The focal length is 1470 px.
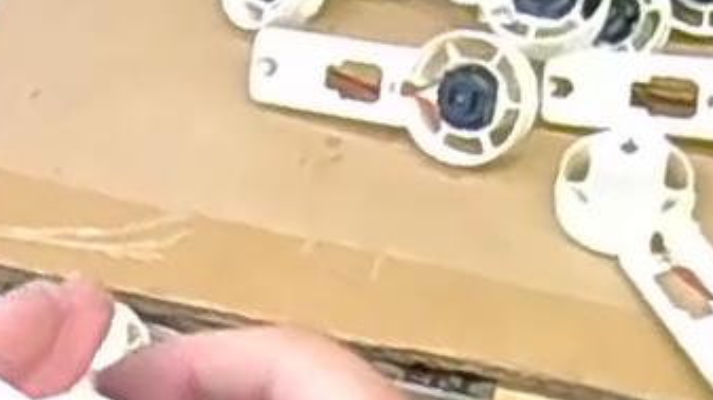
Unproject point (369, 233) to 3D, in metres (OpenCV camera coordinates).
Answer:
(0.004, 0.010, 0.444)

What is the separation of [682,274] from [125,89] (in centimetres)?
19.6

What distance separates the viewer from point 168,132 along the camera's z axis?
18.96 inches

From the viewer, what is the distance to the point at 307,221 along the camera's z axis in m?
0.451

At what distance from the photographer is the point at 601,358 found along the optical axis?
40.4 centimetres

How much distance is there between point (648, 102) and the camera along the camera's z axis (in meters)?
0.451

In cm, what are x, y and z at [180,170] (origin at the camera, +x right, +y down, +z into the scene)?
(-5.6, -0.9, 47.0)

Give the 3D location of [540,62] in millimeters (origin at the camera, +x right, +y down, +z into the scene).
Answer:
(57, -43, 458)

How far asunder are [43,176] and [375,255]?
0.374 feet

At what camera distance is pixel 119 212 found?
1.505 ft

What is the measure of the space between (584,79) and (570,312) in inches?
3.18

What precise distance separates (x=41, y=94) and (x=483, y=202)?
159 millimetres

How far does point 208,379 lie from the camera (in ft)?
1.009

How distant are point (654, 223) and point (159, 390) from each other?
176 millimetres

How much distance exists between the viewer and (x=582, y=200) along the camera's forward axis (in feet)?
1.421

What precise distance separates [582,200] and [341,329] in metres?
0.081

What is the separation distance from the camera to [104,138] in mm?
483

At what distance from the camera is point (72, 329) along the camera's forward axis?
0.295 metres
